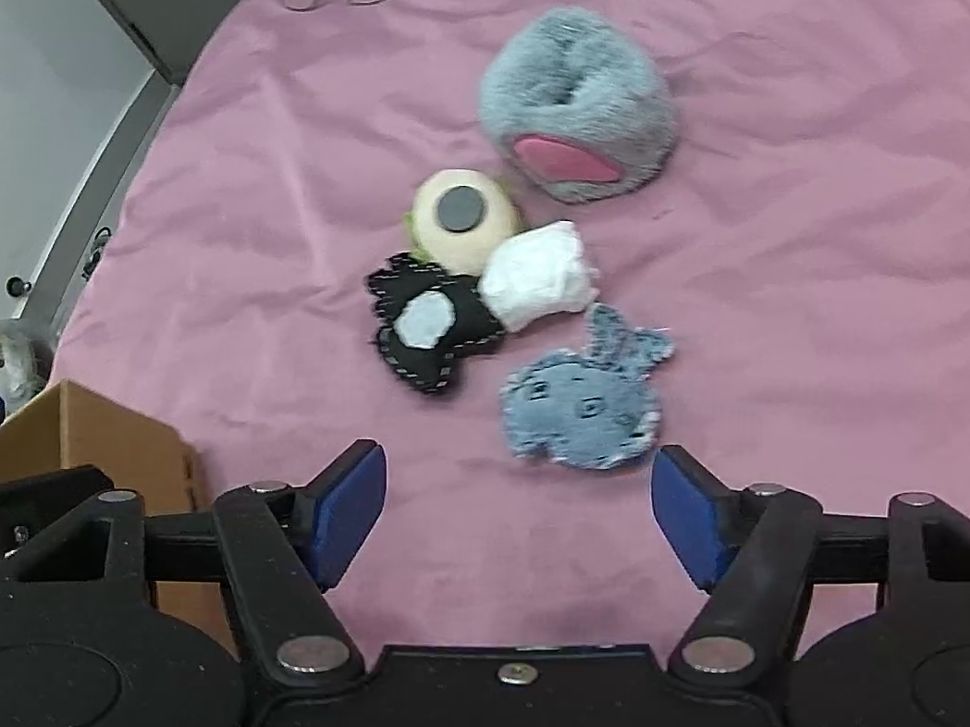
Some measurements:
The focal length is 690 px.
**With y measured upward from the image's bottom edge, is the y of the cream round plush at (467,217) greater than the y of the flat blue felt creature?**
Yes.

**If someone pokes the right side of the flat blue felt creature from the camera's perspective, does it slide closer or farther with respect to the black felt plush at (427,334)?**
Closer.

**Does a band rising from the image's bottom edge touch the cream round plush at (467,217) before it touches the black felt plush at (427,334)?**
No.

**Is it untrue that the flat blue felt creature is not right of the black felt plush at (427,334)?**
Yes.

